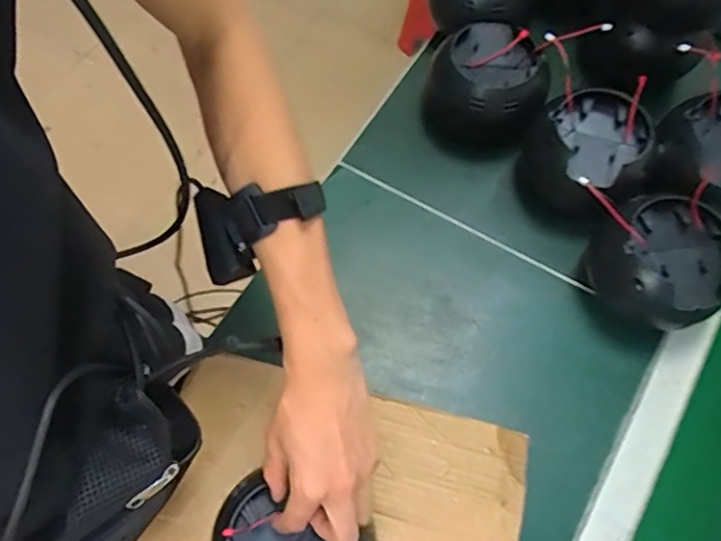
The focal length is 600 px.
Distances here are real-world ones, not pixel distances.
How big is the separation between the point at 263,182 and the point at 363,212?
0.297 metres

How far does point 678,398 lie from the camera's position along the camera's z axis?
0.611 meters

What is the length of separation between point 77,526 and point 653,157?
2.047ft

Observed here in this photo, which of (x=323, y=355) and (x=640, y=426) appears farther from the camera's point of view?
(x=640, y=426)

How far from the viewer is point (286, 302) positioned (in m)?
0.402

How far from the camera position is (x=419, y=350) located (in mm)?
617

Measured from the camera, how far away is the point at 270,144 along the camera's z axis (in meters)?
0.396

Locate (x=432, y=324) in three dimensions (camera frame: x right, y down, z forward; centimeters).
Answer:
(7.5, 5.8, 63.0)

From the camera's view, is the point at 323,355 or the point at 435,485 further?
the point at 435,485

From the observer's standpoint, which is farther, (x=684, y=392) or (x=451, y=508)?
(x=684, y=392)

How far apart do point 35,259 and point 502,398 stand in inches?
17.87

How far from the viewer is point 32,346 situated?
30.3 centimetres

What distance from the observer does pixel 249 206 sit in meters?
0.402

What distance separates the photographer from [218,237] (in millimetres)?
437

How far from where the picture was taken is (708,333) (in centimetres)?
61.5

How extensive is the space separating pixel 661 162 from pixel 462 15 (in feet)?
0.913

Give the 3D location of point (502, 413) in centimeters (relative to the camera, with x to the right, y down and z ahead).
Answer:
(14.0, 14.2, 59.2)

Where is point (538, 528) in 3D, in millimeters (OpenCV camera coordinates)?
(163, 236, 546)

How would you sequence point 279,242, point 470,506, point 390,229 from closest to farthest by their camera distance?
point 279,242
point 470,506
point 390,229

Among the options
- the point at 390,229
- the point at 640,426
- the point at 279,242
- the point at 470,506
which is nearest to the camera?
the point at 279,242

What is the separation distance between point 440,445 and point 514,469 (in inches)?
2.72

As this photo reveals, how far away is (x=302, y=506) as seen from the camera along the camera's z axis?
0.399 metres

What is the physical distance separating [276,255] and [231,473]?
0.843 feet
